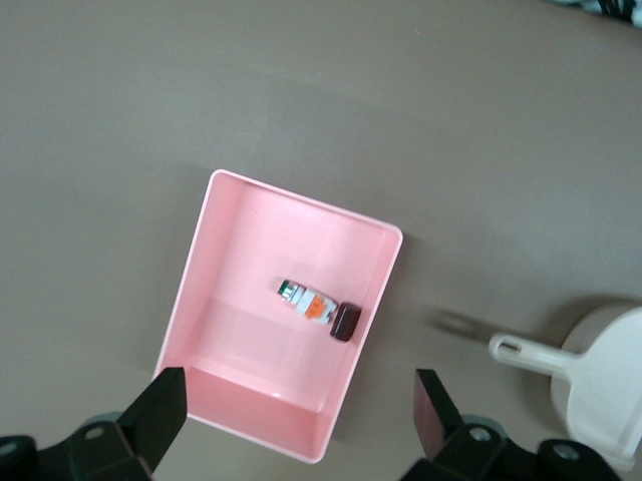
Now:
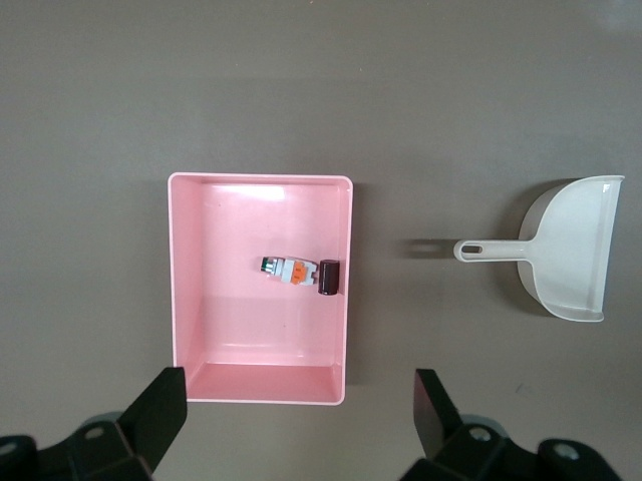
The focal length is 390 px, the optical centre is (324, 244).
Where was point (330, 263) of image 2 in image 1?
[352, 308]
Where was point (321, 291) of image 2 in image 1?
[333, 333]
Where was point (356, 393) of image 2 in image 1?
[338, 453]
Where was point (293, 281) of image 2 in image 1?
[307, 314]
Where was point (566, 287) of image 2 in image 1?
[600, 416]
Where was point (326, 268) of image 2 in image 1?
[346, 311]
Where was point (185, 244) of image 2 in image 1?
[208, 243]
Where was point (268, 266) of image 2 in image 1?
[286, 290]
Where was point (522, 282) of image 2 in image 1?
[551, 397]
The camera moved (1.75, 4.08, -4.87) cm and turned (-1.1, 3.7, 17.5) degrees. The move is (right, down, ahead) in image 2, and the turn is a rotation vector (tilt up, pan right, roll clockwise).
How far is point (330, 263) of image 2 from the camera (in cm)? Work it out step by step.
In image 1: (352, 308)
Lens distortion: small
With the camera's turn undone = (352, 308) rotated by (1.1, -3.7, -17.5) degrees = (344, 293)
Parallax in y = 293 − 263 = 30 px
Pixels from centre = 293 − 244 = 49 px
Depth = (focal length × move down − pixels from centre × move ahead) / parallax = (390 × 4.08 − 49 × (-4.87)) / 30 = (1591.2 − (-238.63)) / 30 = 1829.83 / 30 = 61.0 cm
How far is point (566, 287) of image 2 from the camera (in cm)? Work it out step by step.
In image 1: (600, 416)
Lens distortion: small
With the camera's turn undone = (600, 416) rotated by (1.1, -3.7, -17.5) degrees = (598, 317)
Parallax in x = 598 − 566 = 32 px
Pixels from centre = 598 − 324 = 274 px
Depth = (focal length × move right − pixels from centre × move ahead) / parallax = (390 × 1.75 − 274 × (-4.87)) / 32 = (682.5 − (-1334.38)) / 32 = 2016.88 / 32 = 63.0 cm
